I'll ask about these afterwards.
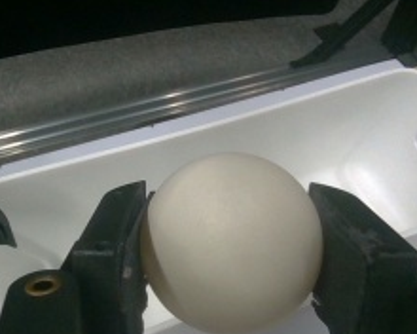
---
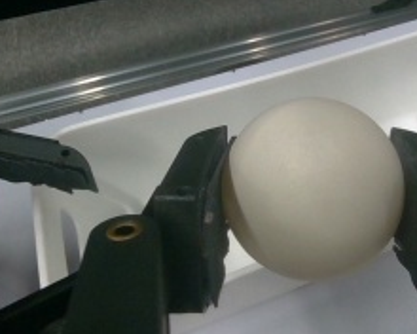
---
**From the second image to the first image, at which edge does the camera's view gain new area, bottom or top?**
Top

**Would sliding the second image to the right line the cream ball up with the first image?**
No

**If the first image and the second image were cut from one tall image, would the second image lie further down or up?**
Down

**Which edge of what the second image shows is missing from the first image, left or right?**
Left

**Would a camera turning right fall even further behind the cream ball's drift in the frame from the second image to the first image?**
Yes

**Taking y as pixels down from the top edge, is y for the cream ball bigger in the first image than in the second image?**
Yes

